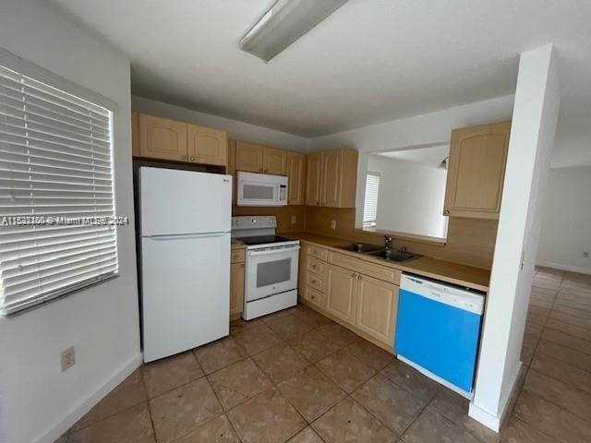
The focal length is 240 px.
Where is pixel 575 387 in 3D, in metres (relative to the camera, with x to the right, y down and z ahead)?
(2.39, 1.42, 2.05)

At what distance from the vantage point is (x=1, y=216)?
3.81ft

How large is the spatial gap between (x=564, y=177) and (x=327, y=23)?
728 centimetres

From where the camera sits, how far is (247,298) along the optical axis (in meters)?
2.83

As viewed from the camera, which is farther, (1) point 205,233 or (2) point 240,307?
(2) point 240,307

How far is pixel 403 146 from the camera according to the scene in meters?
2.89

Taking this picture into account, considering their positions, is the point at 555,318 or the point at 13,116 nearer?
the point at 13,116

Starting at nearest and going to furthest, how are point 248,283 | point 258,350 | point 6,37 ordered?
point 6,37, point 258,350, point 248,283

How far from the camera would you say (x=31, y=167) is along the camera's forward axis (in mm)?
1286

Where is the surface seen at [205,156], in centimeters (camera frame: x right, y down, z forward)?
(-91, -66, 244)

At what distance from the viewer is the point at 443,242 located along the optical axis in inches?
99.4

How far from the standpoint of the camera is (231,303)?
9.15 feet

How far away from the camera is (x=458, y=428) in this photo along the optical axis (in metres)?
1.62

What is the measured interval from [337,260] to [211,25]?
93.2 inches

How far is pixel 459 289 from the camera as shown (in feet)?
6.06

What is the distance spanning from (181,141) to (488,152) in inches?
105

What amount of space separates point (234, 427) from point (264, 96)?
8.92 feet

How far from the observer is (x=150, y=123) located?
2.12m

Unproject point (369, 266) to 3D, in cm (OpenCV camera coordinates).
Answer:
(77, 47, 250)

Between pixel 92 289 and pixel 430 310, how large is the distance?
2.55m

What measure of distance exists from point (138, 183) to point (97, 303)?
0.93 metres

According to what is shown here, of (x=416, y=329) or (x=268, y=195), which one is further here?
(x=268, y=195)

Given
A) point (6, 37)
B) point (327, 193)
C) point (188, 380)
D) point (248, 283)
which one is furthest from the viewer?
point (327, 193)
